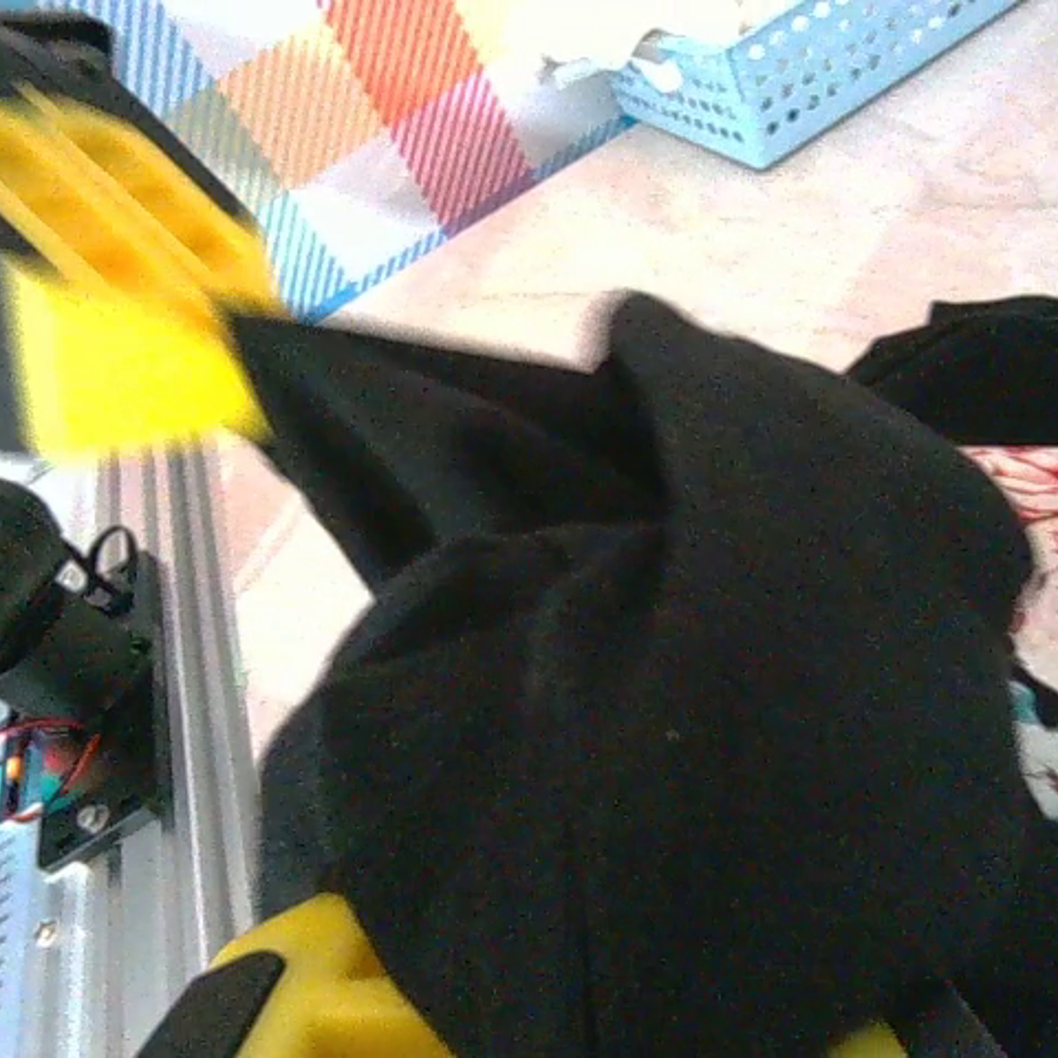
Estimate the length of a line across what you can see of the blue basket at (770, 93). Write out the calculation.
Physical span ≈ 21.0 cm
Edges: (645, 121), (966, 35)
Apparent span = √((966 − 645)² + (121 − 35)²) = 332 px
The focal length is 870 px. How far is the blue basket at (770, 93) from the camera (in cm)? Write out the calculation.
Distance from the camera = focal length × physical span ÷ apparent span = 870 × 21.0 ÷ 332 = 55.0 cm
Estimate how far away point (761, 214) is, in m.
0.51
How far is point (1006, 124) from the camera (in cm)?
47.1
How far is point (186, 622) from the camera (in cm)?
48.4
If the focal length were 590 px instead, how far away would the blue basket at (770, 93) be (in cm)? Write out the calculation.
Distance from the camera = focal length × physical span ÷ apparent span = 590 × 21.0 ÷ 332 = 37.3 cm
